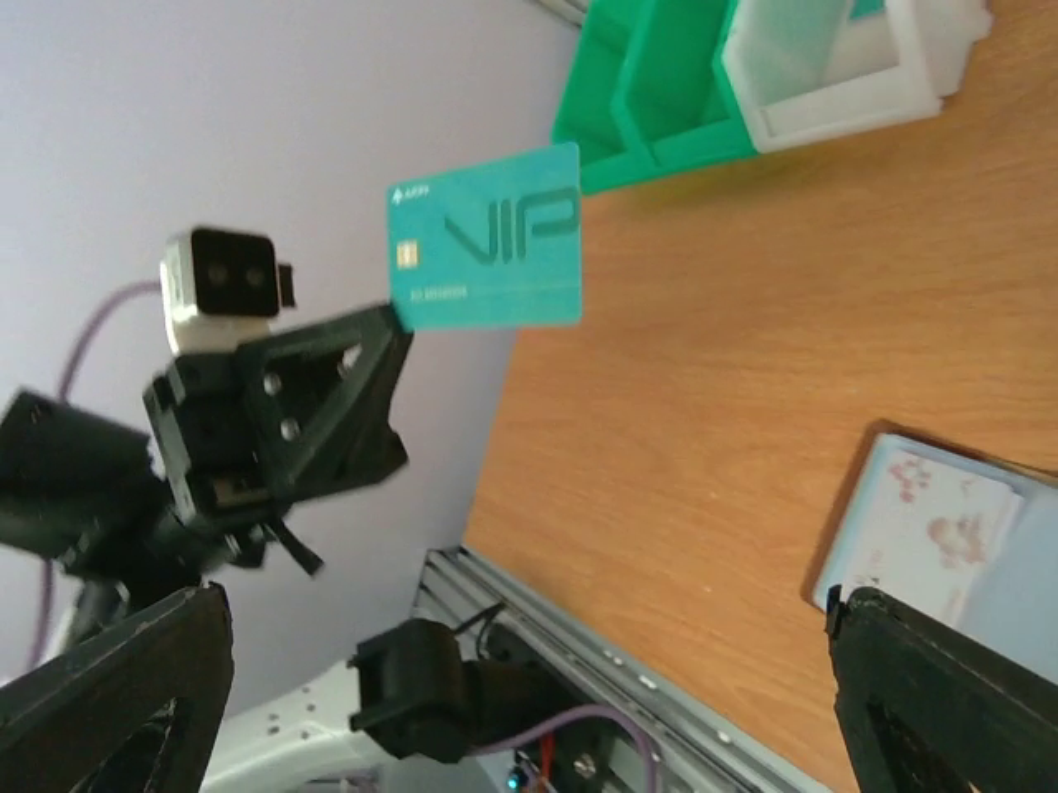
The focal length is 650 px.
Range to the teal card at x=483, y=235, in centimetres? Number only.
21.8
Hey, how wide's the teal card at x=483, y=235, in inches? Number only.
2.1
